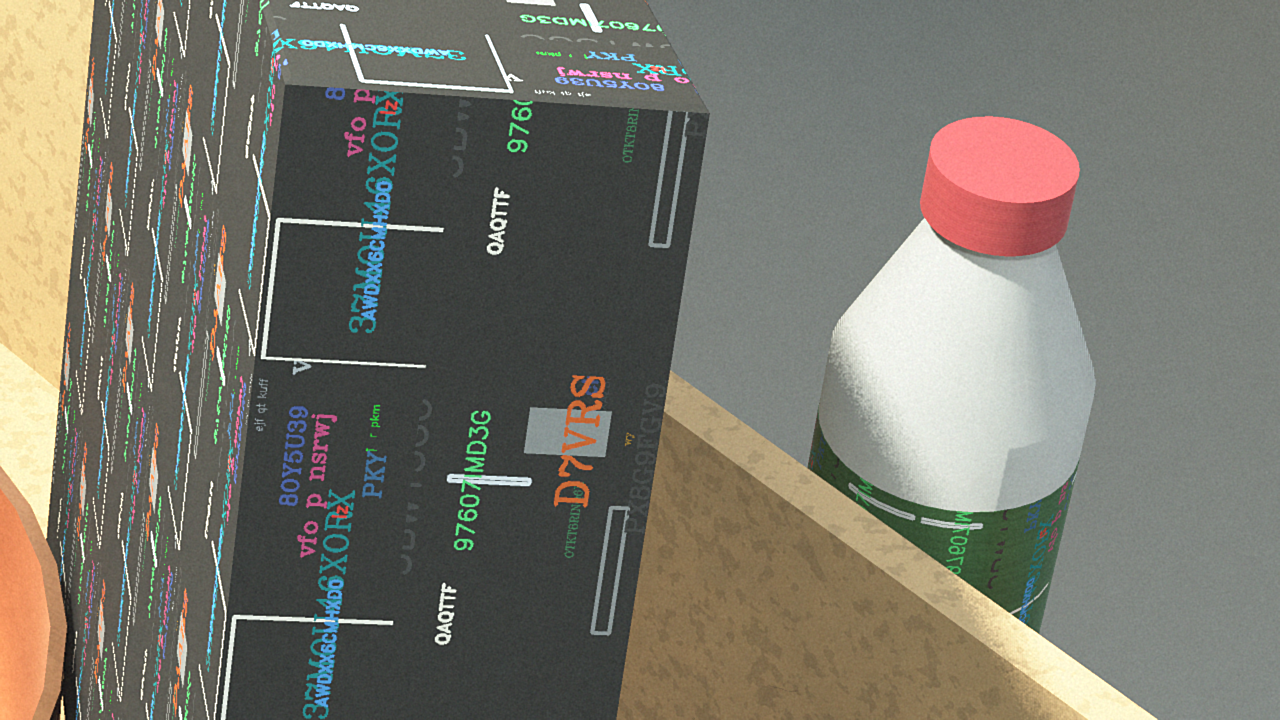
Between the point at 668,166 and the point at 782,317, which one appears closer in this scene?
the point at 668,166

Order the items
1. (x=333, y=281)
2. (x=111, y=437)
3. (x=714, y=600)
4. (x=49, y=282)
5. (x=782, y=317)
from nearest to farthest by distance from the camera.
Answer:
1. (x=333, y=281)
2. (x=111, y=437)
3. (x=714, y=600)
4. (x=49, y=282)
5. (x=782, y=317)

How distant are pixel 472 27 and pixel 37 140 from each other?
1.420 ft

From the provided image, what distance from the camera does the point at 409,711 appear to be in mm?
522

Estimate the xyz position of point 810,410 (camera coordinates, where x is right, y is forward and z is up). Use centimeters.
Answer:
(10.7, 247.8, -3.2)

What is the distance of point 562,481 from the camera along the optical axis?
0.512 meters

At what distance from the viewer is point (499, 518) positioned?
0.513 meters

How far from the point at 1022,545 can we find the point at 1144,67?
2.061 m

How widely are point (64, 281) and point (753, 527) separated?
23.0 cm

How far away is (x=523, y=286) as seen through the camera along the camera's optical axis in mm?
500

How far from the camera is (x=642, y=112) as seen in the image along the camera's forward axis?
0.493m

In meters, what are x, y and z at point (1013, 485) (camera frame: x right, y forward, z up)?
(0.076, 0.805, -0.026)

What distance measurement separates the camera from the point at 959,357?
31.19 inches

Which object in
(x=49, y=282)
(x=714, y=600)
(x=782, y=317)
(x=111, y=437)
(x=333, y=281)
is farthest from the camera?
(x=782, y=317)

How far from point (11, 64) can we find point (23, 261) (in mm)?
53

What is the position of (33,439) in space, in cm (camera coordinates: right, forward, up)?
(-14.5, 94.5, -1.9)

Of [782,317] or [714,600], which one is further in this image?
[782,317]

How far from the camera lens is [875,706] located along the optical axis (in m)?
0.775

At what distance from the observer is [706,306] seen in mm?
2553

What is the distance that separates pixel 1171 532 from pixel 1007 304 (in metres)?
1.655

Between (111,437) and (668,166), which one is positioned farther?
(111,437)

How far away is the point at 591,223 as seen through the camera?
498 mm

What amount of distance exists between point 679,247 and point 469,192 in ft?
0.093
